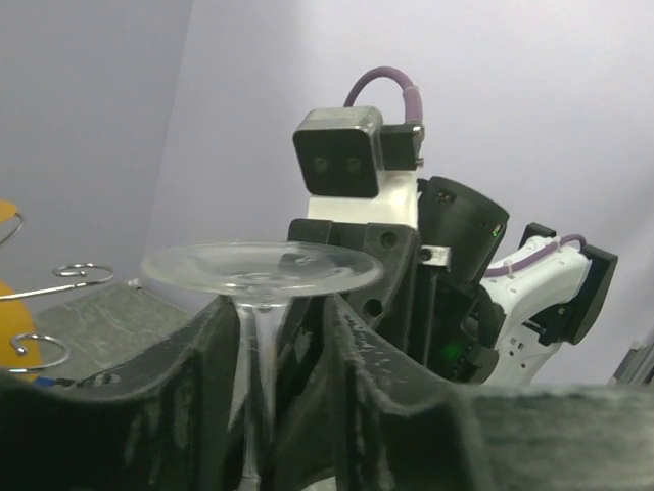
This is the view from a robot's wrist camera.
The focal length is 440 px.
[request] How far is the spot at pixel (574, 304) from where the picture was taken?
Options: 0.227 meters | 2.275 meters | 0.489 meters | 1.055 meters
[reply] 0.489 meters
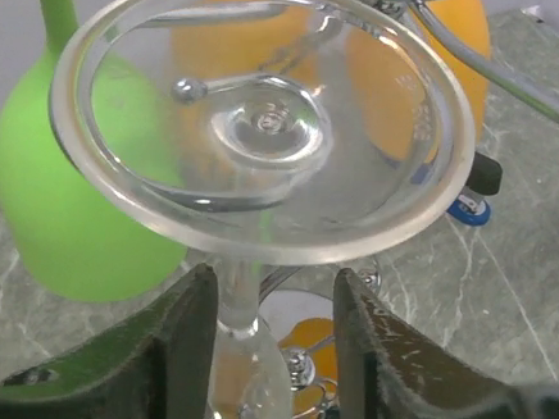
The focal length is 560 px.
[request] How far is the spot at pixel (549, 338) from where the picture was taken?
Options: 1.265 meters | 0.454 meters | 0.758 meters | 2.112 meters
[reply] 0.454 meters
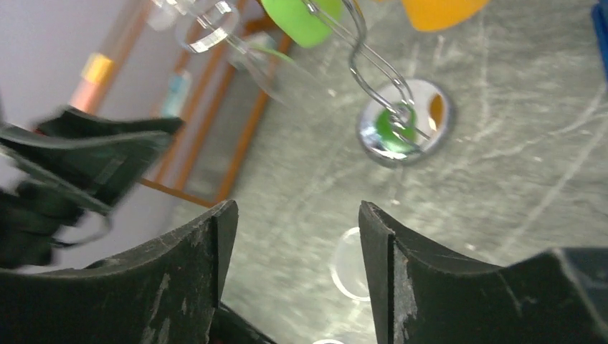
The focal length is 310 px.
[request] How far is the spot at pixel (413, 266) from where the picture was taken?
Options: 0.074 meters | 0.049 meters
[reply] 0.074 meters
